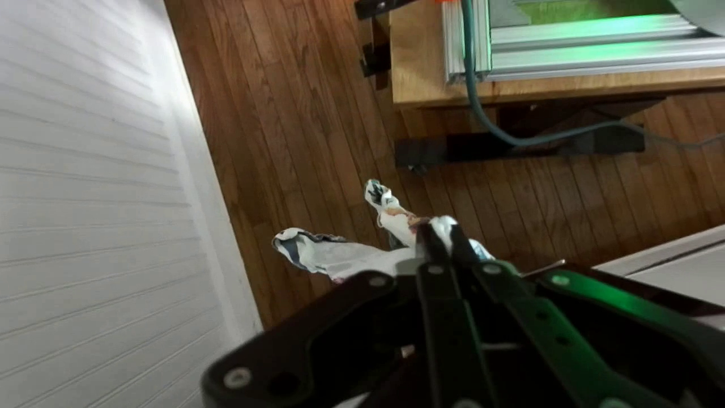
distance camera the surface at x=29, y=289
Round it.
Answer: roughly 58 centimeters
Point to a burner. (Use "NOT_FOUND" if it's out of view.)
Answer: NOT_FOUND
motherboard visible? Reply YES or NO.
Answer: NO
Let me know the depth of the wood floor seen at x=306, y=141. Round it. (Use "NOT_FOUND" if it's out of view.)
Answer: roughly 127 centimeters
